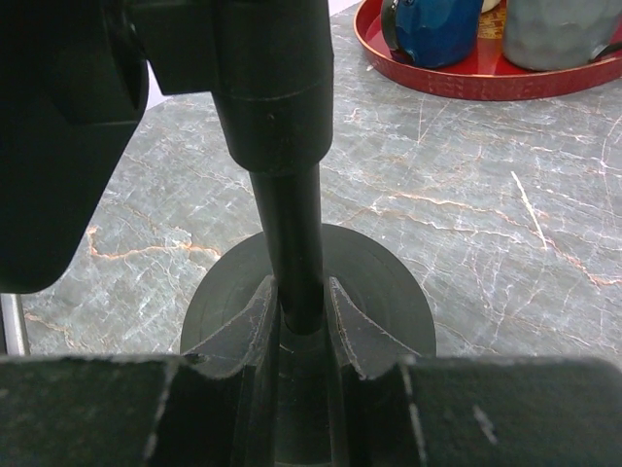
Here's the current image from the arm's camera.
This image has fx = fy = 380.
<question>Which has the lower depth value, pixel (168, 130) or pixel (412, 319)? Answer in a sentence.</question>
<answer>Pretty sure it's pixel (412, 319).</answer>
<question>Which has the lower depth value, pixel (257, 76) or pixel (252, 305)? Answer in a sentence.</question>
<answer>Pretty sure it's pixel (257, 76).</answer>
<question>Which has the lower depth value, pixel (316, 376) or pixel (519, 186)? Answer in a sentence.</question>
<answer>Pretty sure it's pixel (316, 376).</answer>
<question>If I'm looking through this camera, how far away is pixel (225, 315) in centimeters? Tell me briefly.</question>
<answer>Roughly 17.1 centimetres.</answer>
